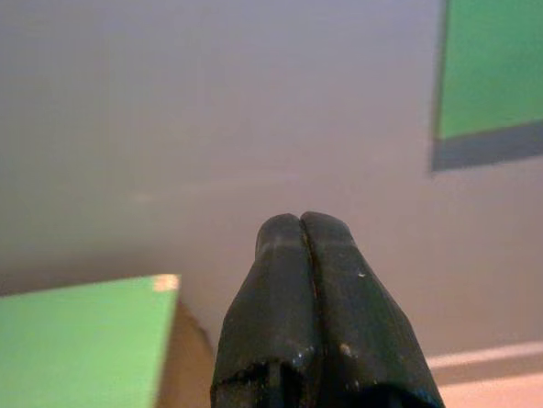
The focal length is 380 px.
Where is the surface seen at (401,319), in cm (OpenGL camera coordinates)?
(2.2, -1.9, -6.3)

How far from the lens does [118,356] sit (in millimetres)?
383

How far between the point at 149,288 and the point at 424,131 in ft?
1.203

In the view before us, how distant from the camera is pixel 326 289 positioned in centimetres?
6.5

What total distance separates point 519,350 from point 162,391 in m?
0.732

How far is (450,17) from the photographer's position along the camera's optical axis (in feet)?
1.097

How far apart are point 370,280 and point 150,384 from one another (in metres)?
0.351

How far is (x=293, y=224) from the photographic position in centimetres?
9.0

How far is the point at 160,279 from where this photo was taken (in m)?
0.460

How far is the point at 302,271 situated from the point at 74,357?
0.415 m

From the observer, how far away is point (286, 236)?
8.0 centimetres

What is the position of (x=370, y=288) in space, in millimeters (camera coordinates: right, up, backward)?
(17, -15, -65)

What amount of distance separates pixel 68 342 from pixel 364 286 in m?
0.440

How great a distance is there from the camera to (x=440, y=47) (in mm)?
356

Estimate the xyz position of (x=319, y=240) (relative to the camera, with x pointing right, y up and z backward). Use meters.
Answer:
(0.010, -0.008, -0.079)

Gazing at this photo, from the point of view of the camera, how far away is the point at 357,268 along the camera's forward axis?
0.069 metres

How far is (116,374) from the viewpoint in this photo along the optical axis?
367 millimetres
